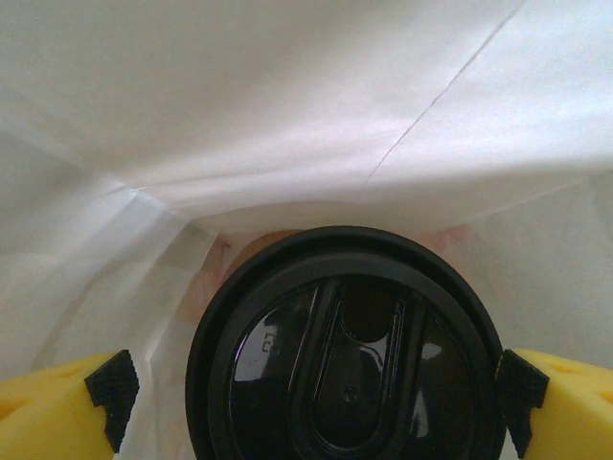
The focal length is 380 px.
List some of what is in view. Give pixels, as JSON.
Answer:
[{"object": "takeout coffee", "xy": [345, 363]}]

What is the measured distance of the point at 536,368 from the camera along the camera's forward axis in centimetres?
7.8

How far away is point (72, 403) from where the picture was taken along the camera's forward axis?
7.1 centimetres

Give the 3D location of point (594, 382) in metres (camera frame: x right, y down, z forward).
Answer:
(0.055, 0.029, 0.071)

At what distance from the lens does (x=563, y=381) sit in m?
0.071

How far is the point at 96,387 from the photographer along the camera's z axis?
0.079 metres

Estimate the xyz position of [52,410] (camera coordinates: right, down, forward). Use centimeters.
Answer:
(-4.5, 3.2, 6.6)

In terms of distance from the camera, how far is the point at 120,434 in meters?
0.088

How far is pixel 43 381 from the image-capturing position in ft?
0.246

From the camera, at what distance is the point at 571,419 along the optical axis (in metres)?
0.068

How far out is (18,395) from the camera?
2.79 inches
